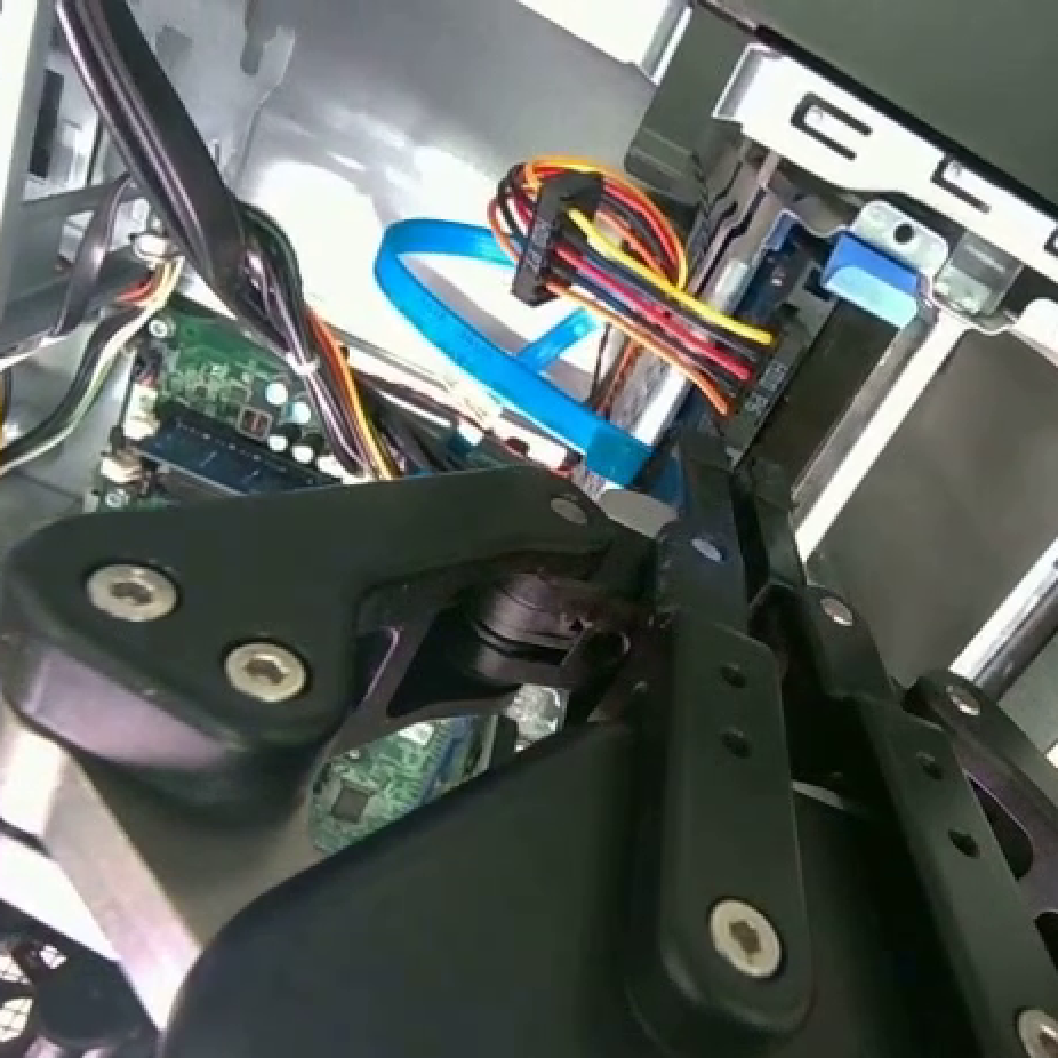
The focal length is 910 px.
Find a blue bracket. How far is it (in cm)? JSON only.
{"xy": [867, 273], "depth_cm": 15.3}
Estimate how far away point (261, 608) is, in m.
0.074
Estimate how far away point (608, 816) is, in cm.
7.7
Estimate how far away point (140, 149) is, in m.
0.178
